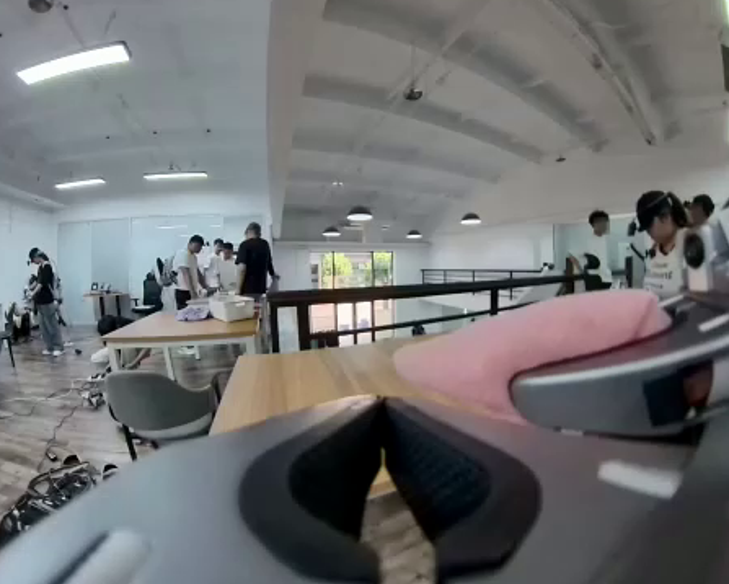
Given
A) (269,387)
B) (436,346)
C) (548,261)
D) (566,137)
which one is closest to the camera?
(436,346)

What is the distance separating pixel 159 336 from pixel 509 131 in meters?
6.099

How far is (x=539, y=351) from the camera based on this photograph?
10.2 centimetres

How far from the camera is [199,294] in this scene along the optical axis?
316.1 cm

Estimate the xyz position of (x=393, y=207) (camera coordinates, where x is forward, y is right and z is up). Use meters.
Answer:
(6.638, 0.819, 2.368)

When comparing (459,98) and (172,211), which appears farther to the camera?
(172,211)

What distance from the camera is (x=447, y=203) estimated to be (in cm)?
677.4

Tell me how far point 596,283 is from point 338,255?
5.378 meters

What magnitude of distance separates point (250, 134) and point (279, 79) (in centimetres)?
382.2

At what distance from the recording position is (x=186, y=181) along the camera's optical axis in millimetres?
4458

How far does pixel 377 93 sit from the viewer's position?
10.427 ft

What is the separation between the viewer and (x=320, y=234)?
21.191 ft

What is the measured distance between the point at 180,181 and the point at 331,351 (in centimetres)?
572.9

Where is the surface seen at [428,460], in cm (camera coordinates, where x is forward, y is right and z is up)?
(7.5, 2.1, -5.8)

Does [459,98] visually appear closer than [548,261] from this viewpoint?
Yes

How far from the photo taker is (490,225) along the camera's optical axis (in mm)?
6318

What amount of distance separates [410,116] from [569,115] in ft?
9.677

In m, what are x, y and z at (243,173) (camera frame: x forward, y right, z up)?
(4.882, -2.740, 2.615)

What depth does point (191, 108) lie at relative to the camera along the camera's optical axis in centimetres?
289.8

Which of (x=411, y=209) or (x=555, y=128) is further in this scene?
(x=411, y=209)

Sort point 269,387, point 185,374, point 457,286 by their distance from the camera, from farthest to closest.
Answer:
1. point 185,374
2. point 457,286
3. point 269,387

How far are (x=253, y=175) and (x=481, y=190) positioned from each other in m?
6.164

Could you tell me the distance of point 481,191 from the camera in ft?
21.061
